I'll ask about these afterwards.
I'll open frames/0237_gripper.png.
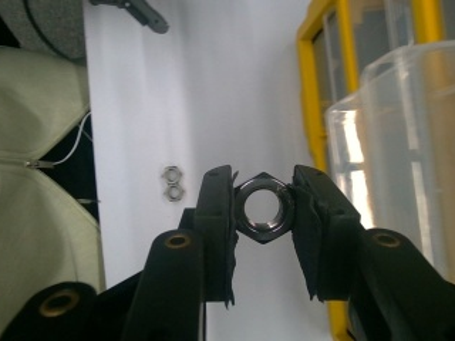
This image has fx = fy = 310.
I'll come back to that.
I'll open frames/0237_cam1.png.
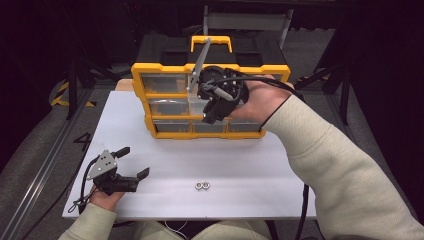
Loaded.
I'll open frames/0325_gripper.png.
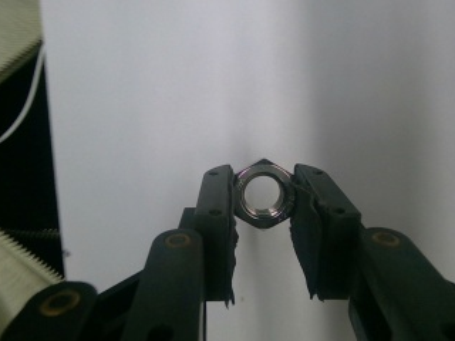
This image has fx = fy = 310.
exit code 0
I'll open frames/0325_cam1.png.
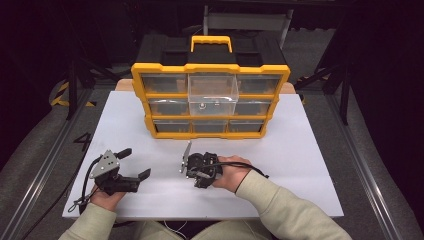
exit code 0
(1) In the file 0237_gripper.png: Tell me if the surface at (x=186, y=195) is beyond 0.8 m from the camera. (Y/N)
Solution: N
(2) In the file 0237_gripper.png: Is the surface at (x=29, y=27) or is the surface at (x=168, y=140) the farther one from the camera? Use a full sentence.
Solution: When the surface at (x=29, y=27) and the surface at (x=168, y=140) are compared by camera distance, the farther is the surface at (x=29, y=27).
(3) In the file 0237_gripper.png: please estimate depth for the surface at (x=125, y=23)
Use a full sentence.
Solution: The range from the camera to the surface at (x=125, y=23) is 0.380 m.
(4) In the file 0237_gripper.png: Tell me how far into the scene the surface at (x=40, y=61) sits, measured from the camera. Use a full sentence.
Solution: The camera is separated from the surface at (x=40, y=61) by 0.450 m.
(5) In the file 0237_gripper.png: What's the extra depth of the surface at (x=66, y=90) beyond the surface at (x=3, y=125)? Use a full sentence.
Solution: Measured from the camera, the surface at (x=66, y=90) sits behind the surface at (x=3, y=125) by 0.079 m.
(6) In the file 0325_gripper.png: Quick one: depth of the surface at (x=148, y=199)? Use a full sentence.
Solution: The estimated depth of the surface at (x=148, y=199) from the camera is 0.141 m.
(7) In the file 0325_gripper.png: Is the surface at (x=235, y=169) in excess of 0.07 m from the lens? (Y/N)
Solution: Y
